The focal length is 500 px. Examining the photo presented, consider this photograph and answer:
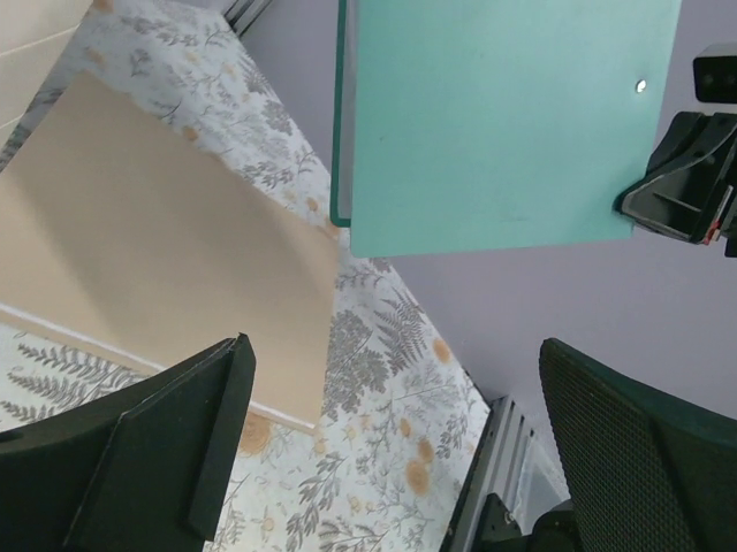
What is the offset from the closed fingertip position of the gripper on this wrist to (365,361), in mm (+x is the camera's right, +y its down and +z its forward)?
(-10, 79, 426)

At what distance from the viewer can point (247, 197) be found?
0.558 m

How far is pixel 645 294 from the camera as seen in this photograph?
0.683 m

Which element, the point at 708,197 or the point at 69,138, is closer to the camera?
the point at 708,197

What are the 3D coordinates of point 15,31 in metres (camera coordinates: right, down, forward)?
(-0.156, -0.108, 0.229)

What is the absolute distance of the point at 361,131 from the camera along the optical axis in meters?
0.254

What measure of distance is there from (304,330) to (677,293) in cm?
52.2

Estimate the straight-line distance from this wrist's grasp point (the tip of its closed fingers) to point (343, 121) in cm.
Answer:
15.3

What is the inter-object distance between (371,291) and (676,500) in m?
0.591

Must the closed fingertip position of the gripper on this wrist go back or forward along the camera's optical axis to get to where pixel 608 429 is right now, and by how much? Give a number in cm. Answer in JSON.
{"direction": "back", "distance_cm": 5.4}

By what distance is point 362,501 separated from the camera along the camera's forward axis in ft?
1.530

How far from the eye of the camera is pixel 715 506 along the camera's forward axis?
0.061 metres

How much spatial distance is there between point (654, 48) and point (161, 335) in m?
0.411

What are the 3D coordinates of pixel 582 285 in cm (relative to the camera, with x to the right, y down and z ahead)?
(31.6, 1.5, 71.2)

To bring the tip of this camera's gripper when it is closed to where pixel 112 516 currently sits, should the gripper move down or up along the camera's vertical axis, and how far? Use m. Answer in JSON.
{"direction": "down", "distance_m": 0.018}

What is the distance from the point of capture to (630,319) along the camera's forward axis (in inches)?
27.64

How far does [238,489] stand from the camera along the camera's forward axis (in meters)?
0.383

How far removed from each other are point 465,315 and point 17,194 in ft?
1.982

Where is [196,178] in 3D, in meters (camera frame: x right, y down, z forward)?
(-0.171, -0.097, 0.507)

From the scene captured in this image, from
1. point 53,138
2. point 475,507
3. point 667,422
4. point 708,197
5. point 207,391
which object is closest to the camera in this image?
point 667,422

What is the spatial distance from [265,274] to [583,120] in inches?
13.28

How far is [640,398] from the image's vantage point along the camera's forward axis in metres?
0.090

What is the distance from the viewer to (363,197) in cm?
26.6

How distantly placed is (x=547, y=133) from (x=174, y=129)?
1.280 ft

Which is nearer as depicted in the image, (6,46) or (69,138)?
(6,46)

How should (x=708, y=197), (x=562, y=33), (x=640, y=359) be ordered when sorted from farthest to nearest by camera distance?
1. (x=640, y=359)
2. (x=708, y=197)
3. (x=562, y=33)
